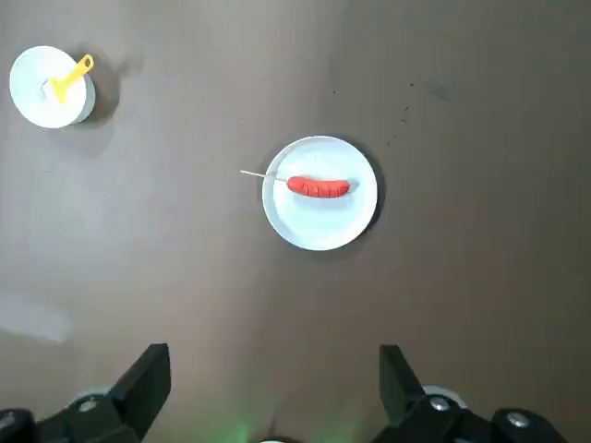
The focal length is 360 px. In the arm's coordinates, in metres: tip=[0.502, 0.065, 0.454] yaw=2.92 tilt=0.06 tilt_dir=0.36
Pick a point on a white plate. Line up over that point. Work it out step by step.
White plate: pixel (312, 223)
Spot straight below the gripper: (304, 216)
Error right in the picture ≈ 0.013 m
Error up in the picture ≈ -0.011 m
Picture right, in the arm's axes = (cos(yaw), sin(yaw)) = (cos(2.92), sin(2.92)) = (-0.976, 0.220)
Picture up, in the arm's axes = (-sin(yaw), cos(yaw)) = (-0.220, -0.976)
Move = error right × picture right + error up × picture up = 0.013 × (-0.976, 0.220) + (-0.011) × (-0.220, -0.976) = (-0.010, 0.014) m
New position = tip + move = (0.502, 0.065) + (-0.010, 0.014) = (0.492, 0.079) m
Distance to move = √((-0.010)² + 0.014²) = 0.017 m
Lined up already (within 0.02 m)? 0.017 < 0.02, so yes
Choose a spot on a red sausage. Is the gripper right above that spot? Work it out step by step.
Red sausage: pixel (305, 186)
Spot straight below the gripper: (304, 216)
Error right in the picture ≈ 0.002 m
Error up in the picture ≈ 0.051 m
Picture right, in the arm's axes = (cos(yaw), sin(yaw)) = (cos(2.92), sin(2.92)) = (-0.976, 0.220)
Picture up, in the arm's axes = (-sin(yaw), cos(yaw)) = (-0.220, -0.976)
Move = error right × picture right + error up × picture up = 0.002 × (-0.976, 0.220) + 0.051 × (-0.220, -0.976) = (-0.013, -0.049) m
New position = tip + move = (0.502, 0.065) + (-0.013, -0.049) = (0.489, 0.016) m
Distance to move = √((-0.013)² + (-0.049)²) = 0.051 m
Lined up (within 0.02 m)? 0.051 ≥ 0.02, so no
